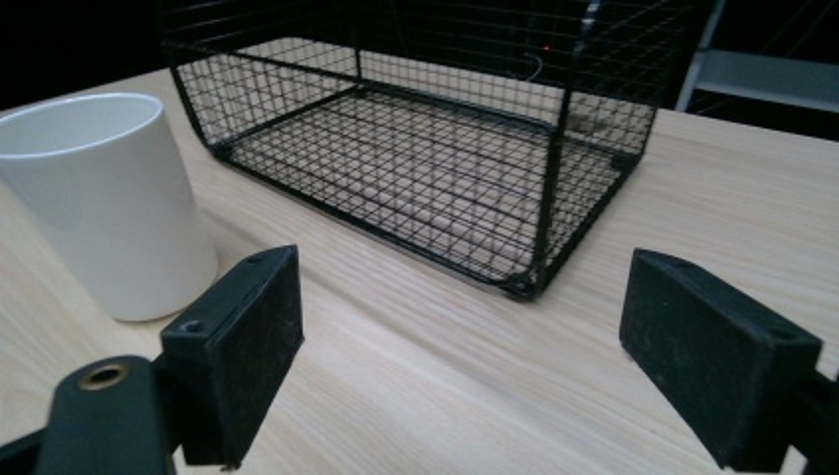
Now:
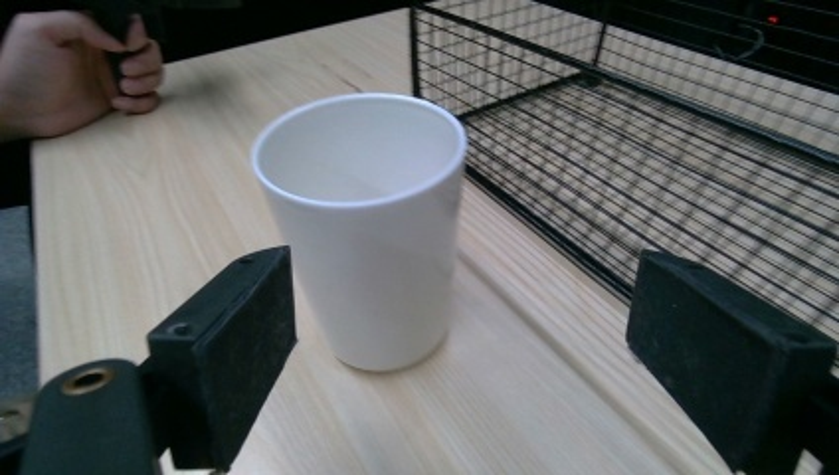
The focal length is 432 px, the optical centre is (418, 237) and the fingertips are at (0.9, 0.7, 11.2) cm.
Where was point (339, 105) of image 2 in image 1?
[47, 112]
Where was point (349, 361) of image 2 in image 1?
[124, 317]
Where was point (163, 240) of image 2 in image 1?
out of view
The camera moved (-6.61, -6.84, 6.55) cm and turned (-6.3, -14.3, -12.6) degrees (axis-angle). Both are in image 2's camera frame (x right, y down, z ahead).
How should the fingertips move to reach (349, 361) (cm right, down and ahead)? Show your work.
In image 1: (124, 317)
Lens distortion: small
Corrected for the turn = (124, 317) rotated by (6.3, 14.3, 12.6) degrees = (258, 216)
Shift in y = 216 − 361 = -145 px
Pixels from centre = 216 − 237 = -21 px
Depth = (focal length × move down − pixels from centre × move ahead) / shift = (432 × (-6.84) − (-21) × 6.55) / (-145) = (-2954.88 − (-137.55)) / (-145) = -2817.33 / (-145) = 19.4 cm
Right of the camera = (x − centre x) × depth / focal length = (349 − 418) × 19.4 / 432 = -3.1 cm
Down from the camera = (y − centre y) × depth / focal length = (361 − 237) × 19.4 / 432 = 5.6 cm
Offset = (right, down, depth) − fingertips = (-3.1, 5.6, 19.4) − (0.9, 0.7, 11.2) = (-4.0, 4.9, 8.2) cm
Between the fingers? no
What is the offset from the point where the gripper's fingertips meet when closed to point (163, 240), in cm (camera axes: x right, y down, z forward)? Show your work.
In image 1: out of view, so can't triangulate
Depth by eye ≈ 26.5 cm
Right of the camera ≈ -15.8 cm
Down from the camera ≈ 0.2 cm
Offset = (right, down, depth) − fingertips = (-15.8, 0.2, 26.5) − (0.9, 0.7, 11.2) = (-16.7, -0.5, 15.3) cm
Between the fingers? no
